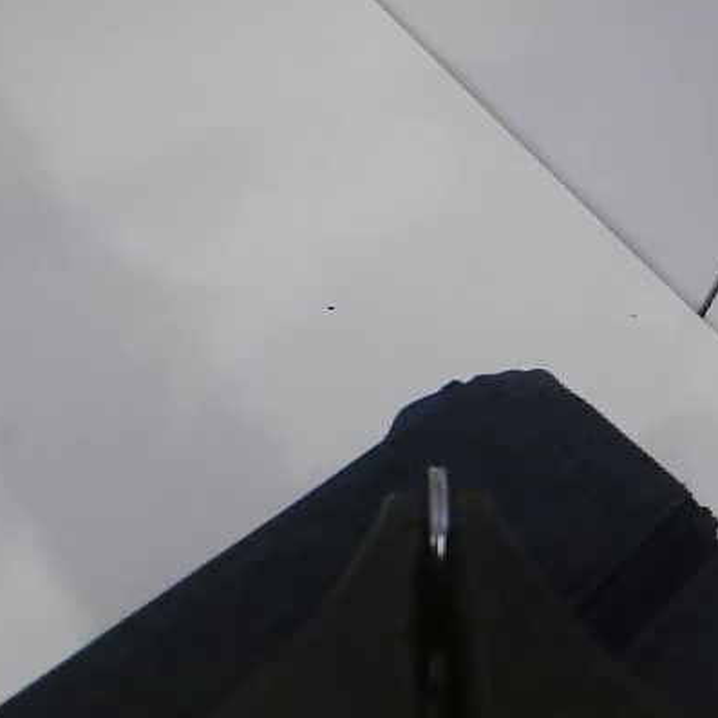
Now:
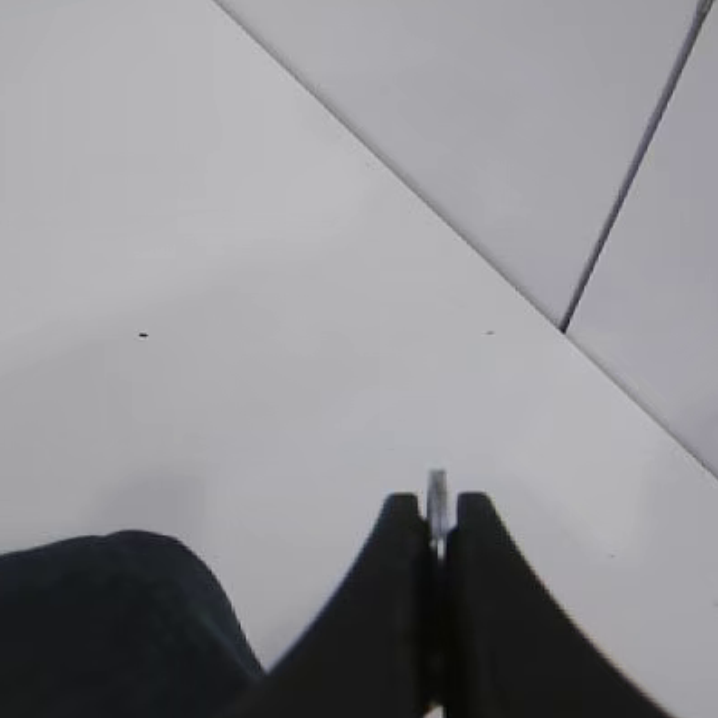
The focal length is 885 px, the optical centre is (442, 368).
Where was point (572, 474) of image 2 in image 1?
[711, 447]
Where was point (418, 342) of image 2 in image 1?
[568, 323]
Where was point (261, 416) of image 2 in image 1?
[432, 384]
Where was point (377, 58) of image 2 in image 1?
[535, 65]
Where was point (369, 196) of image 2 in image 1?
[520, 190]
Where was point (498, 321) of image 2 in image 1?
[640, 306]
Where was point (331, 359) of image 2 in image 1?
[491, 336]
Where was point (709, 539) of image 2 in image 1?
out of view
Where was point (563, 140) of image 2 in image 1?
[716, 141]
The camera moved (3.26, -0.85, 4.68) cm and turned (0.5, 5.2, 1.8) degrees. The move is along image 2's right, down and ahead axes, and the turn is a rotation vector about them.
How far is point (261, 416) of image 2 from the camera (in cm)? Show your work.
Same point in image 1: (432, 384)
Lens distortion: small
Corrected for the turn = (432, 384) rotated by (-0.5, -5.2, -1.8) degrees = (352, 393)
Parallax in x = 352 - 261 = 91 px
Pixels from centre = 352 - 442 = -90 px
Depth = (focal length * move right - pixels from centre * move ahead) / parallax = (885 * 3.26 - (-90) * 4.68) / 91 = (2885.1 - (-421.2)) / 91 = 3306.3 / 91 = 36.3 cm
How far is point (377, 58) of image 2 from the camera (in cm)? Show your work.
Same point in image 1: (535, 65)
Lens distortion: small
Corrected for the turn = (535, 65) rotated by (-0.5, -5.2, -1.8) degrees = (445, 74)
Parallax in x = 445 - 377 = 68 px
Pixels from centre = 445 - 442 = 3 px
Depth = (focal length * move right - pixels from centre * move ahead) / parallax = (885 * 3.26 - 3 * 4.68) / 68 = (2885.1 - 14.04) / 68 = 2871.06 / 68 = 42.2 cm
